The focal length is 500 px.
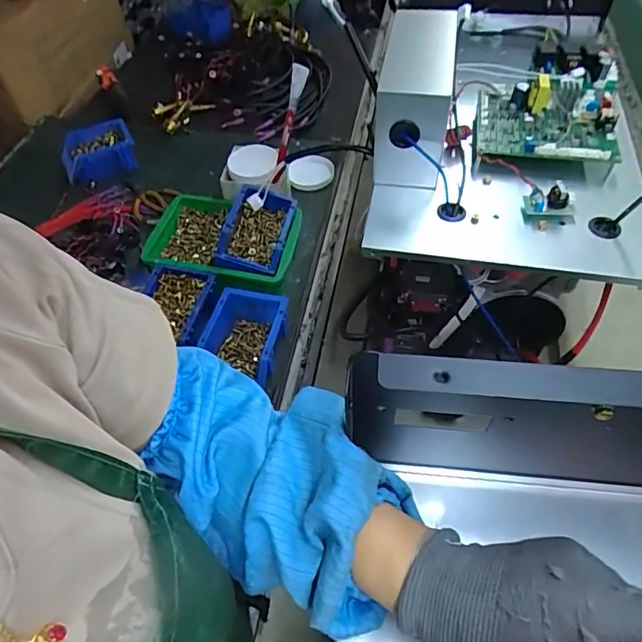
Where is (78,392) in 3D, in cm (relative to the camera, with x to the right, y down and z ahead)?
(-11.8, 3.5, 24.1)

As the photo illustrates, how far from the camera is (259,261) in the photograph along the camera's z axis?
2.681 feet

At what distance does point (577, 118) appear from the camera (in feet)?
1.929

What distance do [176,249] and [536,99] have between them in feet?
1.991

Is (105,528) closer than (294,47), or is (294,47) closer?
(105,528)

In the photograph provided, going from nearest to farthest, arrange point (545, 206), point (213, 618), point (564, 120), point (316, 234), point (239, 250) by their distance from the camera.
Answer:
point (213, 618)
point (545, 206)
point (564, 120)
point (239, 250)
point (316, 234)

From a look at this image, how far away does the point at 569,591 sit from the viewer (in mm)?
214

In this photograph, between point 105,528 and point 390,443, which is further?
point 390,443

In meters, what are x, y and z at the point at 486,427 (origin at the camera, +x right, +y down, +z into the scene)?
(0.097, 0.063, 0.291)

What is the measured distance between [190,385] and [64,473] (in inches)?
4.02

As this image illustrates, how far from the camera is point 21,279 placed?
8.74 inches

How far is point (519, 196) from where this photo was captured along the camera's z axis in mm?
531

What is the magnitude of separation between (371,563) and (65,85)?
1359 mm

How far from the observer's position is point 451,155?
60.7cm

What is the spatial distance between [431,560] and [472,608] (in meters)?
0.035

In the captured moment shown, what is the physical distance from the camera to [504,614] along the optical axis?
0.223 metres

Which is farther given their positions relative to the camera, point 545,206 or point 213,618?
point 545,206

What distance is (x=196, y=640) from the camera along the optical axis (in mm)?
257

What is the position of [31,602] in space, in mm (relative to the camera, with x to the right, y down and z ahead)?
(-109, 106, 187)

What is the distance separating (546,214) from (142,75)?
1.156m

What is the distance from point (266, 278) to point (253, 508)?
55.3 centimetres

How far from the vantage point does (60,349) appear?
0.229 meters

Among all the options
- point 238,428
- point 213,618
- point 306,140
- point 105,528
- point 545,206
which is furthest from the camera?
point 306,140
